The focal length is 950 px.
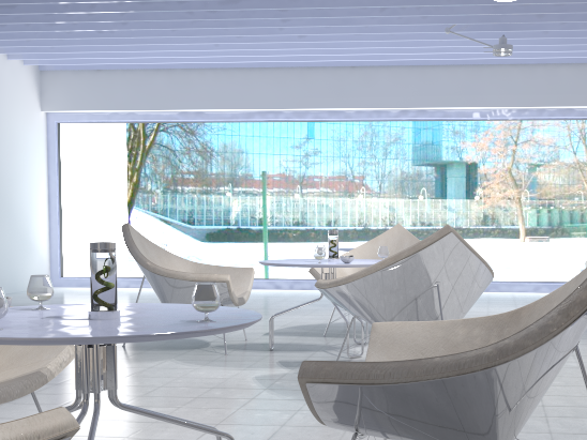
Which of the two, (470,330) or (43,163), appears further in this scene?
(43,163)

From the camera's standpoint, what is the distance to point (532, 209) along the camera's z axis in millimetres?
11785

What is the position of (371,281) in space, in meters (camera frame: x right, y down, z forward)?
(0.37, 0.29, 4.55)

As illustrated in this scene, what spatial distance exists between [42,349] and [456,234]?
216 centimetres

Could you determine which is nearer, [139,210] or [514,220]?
[514,220]

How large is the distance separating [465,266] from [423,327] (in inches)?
73.1

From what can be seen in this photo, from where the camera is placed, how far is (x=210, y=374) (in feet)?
15.8

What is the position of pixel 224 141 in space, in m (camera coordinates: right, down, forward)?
(-0.88, -1.00, 12.61)

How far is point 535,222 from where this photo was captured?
38.6 ft

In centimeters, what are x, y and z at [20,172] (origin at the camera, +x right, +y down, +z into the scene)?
(-293, -49, 1072)

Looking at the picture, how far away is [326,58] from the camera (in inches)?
399

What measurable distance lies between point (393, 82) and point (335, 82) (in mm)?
634

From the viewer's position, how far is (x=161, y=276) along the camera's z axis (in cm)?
548

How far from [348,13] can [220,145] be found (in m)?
4.91

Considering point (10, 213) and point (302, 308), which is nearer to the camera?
point (302, 308)

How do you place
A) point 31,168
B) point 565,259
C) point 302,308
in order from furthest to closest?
point 565,259
point 31,168
point 302,308

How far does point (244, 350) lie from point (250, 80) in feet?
18.1

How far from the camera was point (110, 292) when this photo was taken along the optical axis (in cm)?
233

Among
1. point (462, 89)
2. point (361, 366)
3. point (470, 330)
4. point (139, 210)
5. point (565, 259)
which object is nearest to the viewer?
point (361, 366)

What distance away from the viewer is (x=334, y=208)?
12307mm

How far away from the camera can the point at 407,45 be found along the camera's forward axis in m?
9.27

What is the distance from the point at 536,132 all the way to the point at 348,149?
2.38 metres

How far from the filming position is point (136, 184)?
1286cm
